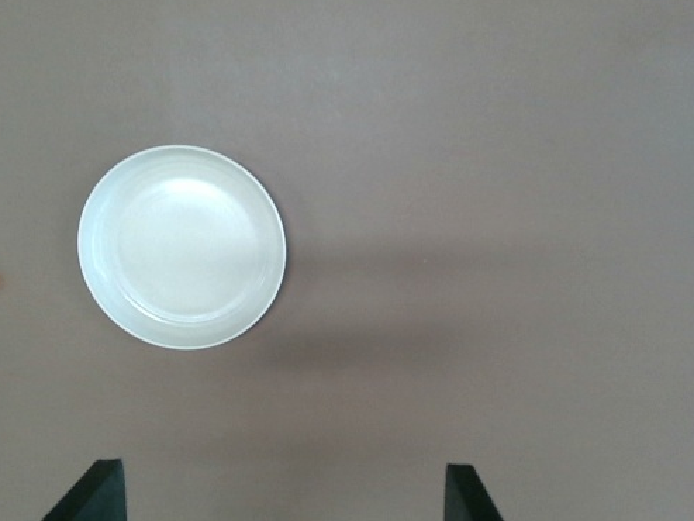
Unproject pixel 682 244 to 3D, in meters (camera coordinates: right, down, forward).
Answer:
(0.342, -0.016, 0.566)

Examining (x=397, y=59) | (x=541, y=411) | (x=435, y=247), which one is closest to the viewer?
(x=397, y=59)

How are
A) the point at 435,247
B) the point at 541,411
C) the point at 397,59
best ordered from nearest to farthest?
1. the point at 397,59
2. the point at 435,247
3. the point at 541,411

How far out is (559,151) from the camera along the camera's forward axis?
54.4 cm

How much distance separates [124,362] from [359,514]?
12.12 inches

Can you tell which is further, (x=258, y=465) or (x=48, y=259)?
(x=258, y=465)

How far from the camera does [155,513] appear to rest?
590mm

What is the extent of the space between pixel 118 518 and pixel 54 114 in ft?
1.575

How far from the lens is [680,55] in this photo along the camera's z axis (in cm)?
53.4

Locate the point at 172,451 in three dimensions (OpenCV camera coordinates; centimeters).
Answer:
(-19.0, 20.8, 57.8)

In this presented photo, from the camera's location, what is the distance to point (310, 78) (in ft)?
1.705

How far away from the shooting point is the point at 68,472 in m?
0.577

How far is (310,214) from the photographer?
542 mm

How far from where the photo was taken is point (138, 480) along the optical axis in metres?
0.582

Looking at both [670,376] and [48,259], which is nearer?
[48,259]

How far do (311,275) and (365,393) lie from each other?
0.140 metres

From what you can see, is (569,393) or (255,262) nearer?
(255,262)

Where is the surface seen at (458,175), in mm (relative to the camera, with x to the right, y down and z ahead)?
(109, -83, 543)

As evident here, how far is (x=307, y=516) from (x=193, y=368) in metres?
0.212

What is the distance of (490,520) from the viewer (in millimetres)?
117

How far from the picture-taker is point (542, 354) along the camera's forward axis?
0.579 metres

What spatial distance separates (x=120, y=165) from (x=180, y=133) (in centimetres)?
6.5

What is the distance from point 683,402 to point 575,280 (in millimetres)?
188
